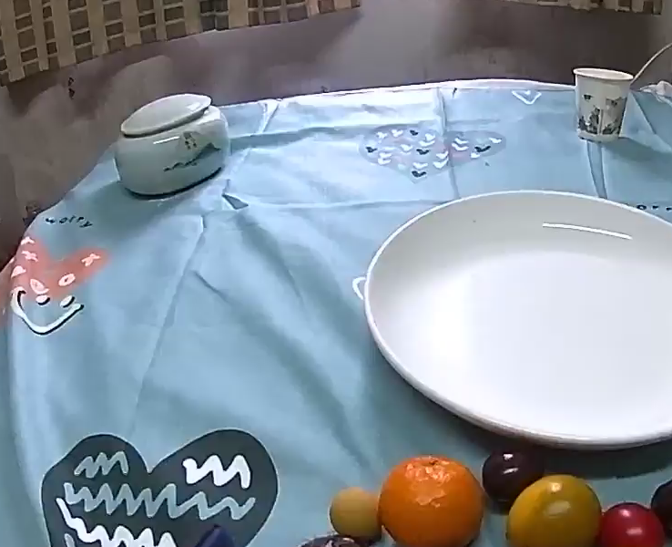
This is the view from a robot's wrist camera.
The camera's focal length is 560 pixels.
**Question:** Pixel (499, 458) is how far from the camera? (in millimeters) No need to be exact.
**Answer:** 239 millimetres.

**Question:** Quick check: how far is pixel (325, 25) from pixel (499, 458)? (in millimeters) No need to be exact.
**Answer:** 1166 millimetres.

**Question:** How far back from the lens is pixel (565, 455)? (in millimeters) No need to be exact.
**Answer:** 260 millimetres.

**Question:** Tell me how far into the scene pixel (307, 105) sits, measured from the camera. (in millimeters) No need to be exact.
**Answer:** 791 millimetres.

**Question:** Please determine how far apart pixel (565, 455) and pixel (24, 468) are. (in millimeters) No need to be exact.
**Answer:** 316 millimetres.

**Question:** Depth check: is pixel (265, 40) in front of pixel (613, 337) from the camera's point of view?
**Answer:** No.

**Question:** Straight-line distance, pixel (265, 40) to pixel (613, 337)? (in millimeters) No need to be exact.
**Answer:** 1127 millimetres.

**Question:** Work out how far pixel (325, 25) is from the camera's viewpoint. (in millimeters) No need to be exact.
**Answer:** 1198 millimetres.

